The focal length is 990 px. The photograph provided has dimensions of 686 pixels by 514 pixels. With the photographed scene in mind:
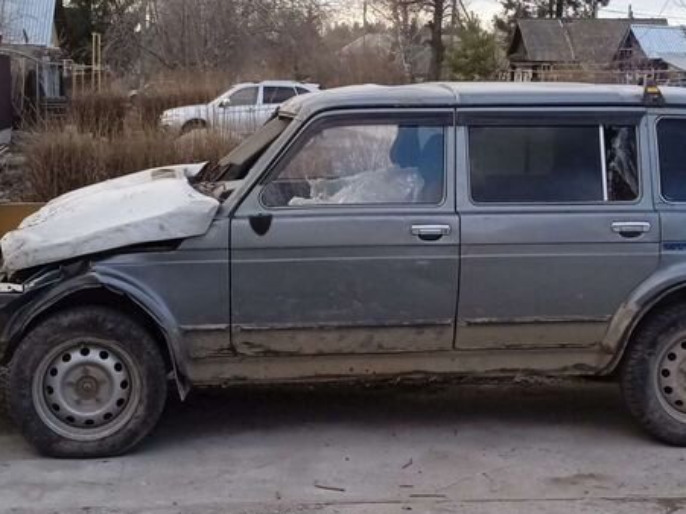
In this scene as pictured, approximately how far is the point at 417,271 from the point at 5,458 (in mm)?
2288

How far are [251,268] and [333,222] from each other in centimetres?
47

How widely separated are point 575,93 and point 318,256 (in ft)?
5.48

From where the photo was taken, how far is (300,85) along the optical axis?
2242cm

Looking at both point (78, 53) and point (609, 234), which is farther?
point (78, 53)

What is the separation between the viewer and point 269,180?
514 centimetres

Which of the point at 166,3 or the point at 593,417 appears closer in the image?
the point at 593,417

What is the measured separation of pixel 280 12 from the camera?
4035 centimetres

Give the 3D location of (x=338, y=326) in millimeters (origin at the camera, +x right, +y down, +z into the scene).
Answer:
(-23, 355, 5114)

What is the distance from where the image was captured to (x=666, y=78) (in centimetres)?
3852

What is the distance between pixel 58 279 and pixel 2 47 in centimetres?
2403

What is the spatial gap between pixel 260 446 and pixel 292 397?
2.72 ft

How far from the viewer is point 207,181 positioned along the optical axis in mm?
5781

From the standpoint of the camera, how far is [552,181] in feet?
17.3

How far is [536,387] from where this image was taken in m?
6.34

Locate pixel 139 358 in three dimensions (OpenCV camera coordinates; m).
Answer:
(-1.02, 0.51, 5.04)

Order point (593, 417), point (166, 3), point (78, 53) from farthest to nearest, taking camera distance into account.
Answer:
point (78, 53)
point (166, 3)
point (593, 417)

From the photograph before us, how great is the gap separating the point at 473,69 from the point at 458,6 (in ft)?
48.8

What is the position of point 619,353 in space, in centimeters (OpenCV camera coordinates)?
(148, 52, 525)

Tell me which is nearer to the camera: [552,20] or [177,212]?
[177,212]

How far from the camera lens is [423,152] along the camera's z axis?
5.24 m

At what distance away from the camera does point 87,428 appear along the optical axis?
5.09m

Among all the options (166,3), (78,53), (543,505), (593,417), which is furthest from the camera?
(78,53)
